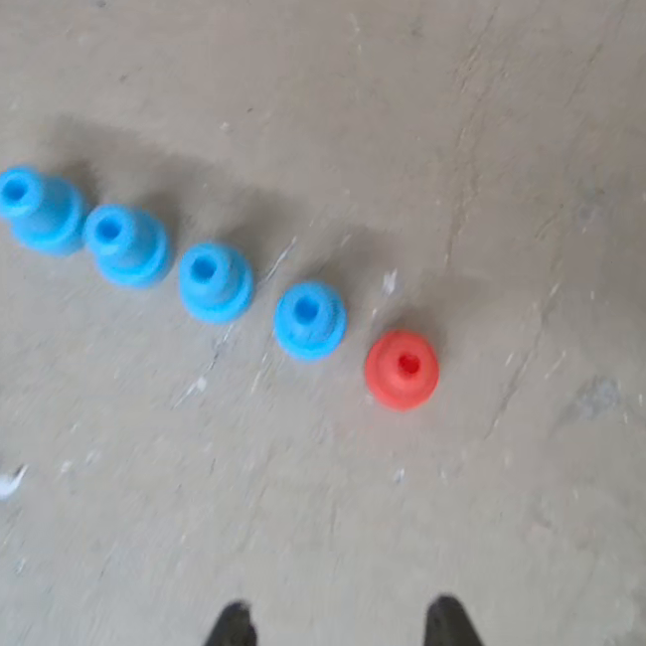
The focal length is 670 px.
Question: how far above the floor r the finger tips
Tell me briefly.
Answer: I'd estimate 14.8 centimetres.

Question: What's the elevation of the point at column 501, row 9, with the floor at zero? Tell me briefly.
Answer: Its height is 0.0 centimetres.

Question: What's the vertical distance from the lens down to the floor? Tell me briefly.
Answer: It's 25.2 centimetres up.

